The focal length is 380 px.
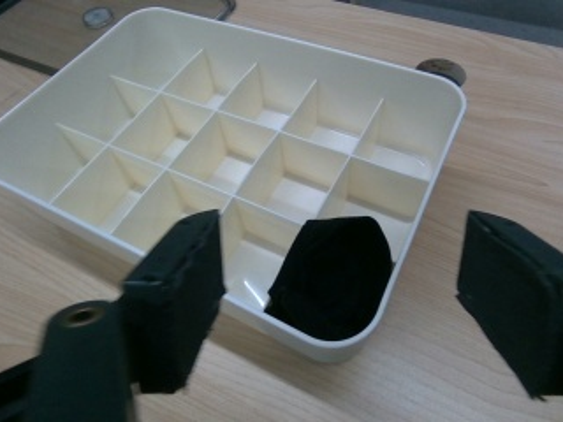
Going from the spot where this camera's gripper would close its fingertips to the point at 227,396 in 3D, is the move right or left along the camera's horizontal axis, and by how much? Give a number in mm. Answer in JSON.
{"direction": "left", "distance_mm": 50}

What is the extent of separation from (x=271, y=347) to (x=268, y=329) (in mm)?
43

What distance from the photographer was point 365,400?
22.5 centimetres

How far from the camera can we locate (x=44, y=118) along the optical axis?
0.311 meters

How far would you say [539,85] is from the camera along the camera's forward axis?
13.54 inches

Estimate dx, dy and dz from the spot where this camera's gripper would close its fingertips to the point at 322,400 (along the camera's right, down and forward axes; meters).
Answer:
(0.008, 0.107, 0.117)

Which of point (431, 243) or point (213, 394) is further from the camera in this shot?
point (431, 243)

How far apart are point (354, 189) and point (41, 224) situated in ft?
0.842

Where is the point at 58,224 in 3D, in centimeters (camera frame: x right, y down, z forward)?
(-17.1, 1.0, 30.7)

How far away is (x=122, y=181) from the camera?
32.3 cm

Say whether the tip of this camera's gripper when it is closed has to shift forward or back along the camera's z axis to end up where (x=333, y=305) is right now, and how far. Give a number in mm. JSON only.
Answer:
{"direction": "forward", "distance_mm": 92}

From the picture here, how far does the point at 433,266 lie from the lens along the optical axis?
263 mm

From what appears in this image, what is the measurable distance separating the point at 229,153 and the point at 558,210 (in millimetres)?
266

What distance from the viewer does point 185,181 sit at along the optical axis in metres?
0.274

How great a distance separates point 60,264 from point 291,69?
237 millimetres

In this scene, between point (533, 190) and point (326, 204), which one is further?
point (533, 190)

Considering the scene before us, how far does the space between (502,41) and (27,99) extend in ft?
1.449

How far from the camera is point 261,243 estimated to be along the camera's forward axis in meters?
0.285

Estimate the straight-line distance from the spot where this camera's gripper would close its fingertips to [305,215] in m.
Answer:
0.184

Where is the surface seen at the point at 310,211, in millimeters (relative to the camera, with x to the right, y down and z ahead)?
(23, 1, 296)

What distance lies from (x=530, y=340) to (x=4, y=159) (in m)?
0.340

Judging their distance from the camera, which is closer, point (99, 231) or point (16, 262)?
point (99, 231)

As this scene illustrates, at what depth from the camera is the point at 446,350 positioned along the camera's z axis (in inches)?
9.14

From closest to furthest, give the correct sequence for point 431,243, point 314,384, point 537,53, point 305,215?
point 314,384 → point 431,243 → point 305,215 → point 537,53

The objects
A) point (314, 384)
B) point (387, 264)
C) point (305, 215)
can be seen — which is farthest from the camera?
point (305, 215)

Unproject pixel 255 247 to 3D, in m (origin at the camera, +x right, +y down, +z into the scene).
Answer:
(-0.018, 0.027, 0.285)

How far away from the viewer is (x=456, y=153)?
0.313 meters
